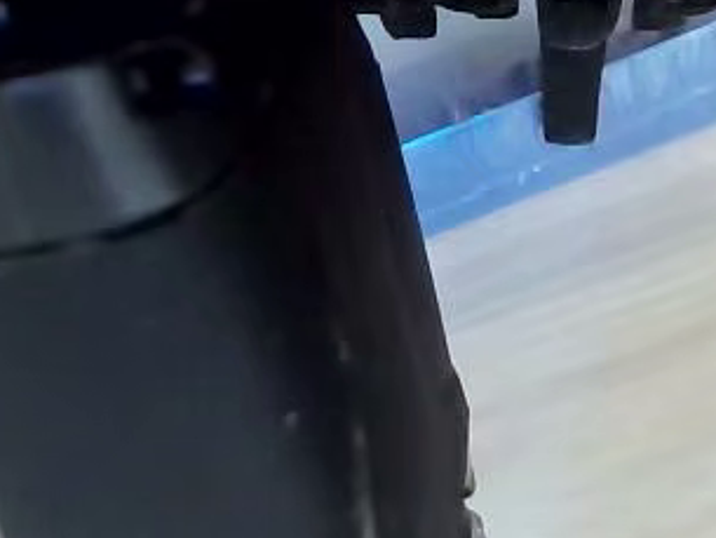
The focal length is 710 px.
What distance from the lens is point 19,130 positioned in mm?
46

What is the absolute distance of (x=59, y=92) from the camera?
45 mm

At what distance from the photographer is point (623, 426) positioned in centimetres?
14.6

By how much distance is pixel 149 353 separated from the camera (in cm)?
5.3

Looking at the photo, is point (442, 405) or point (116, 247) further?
point (442, 405)

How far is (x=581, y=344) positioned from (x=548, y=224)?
0.040 metres

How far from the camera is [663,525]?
132 mm

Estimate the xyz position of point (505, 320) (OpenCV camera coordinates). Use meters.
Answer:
(0.037, 0.013, 0.178)

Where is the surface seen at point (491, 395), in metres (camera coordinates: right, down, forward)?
(0.031, 0.029, 0.167)

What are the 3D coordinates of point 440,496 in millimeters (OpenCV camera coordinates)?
(9, 22, 74)

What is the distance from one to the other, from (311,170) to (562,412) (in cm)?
11.7

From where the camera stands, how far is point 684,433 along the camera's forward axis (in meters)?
0.139

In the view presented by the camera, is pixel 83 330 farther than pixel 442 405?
No

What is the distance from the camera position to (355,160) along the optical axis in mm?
62

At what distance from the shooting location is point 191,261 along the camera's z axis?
51mm

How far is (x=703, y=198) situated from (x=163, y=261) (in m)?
0.156

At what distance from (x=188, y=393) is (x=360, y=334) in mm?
14

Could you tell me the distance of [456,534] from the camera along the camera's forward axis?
3.09 inches

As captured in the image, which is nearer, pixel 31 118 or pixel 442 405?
pixel 31 118

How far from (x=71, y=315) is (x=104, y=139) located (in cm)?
1.3

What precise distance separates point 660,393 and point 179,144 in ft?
0.422
